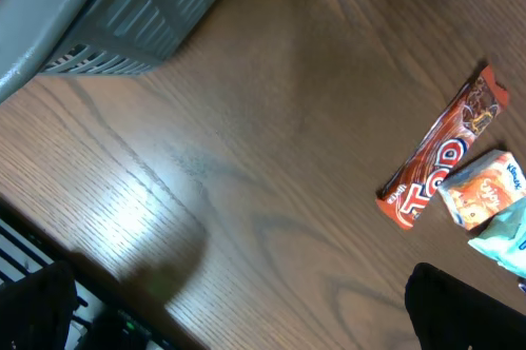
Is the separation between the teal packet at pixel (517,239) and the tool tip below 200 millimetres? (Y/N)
N.
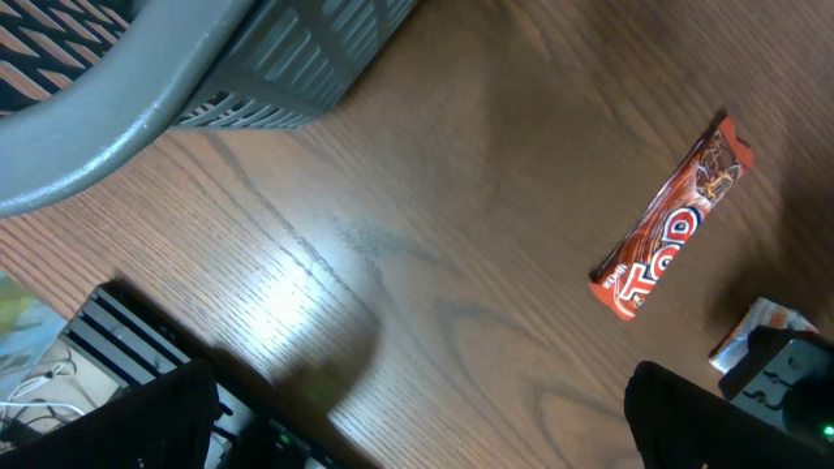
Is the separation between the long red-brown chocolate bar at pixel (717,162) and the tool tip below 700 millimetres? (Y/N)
Y.
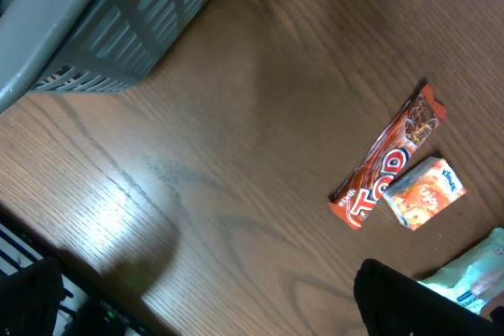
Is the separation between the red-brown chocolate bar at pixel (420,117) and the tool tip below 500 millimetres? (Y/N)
Y.
